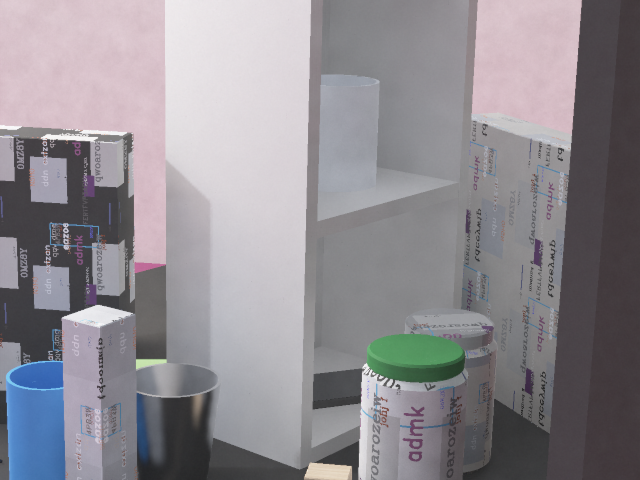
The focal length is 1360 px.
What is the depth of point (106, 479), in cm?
108.5
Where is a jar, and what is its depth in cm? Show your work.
Location: (413, 409)
Edges: (361, 405), (465, 409)
Size in the image = √((465 − 361)² + (409 − 405)²) = 104 px
Real size ≈ 8.4 cm
Depth = focal length × real size ÷ size in the image = 1360 × 8.4 ÷ 104 = 109.8 cm
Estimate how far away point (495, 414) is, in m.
1.362
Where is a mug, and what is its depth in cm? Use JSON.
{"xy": [36, 421], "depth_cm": 111.9}
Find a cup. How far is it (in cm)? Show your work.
Location: (175, 420)
Edges: (137, 421), (215, 421)
Size in the image = 215 − 137 = 78 px
Real size ≈ 6.7 cm
Depth = focal length × real size ÷ size in the image = 1360 × 6.7 ÷ 78 = 116.8 cm
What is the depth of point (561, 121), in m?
4.455
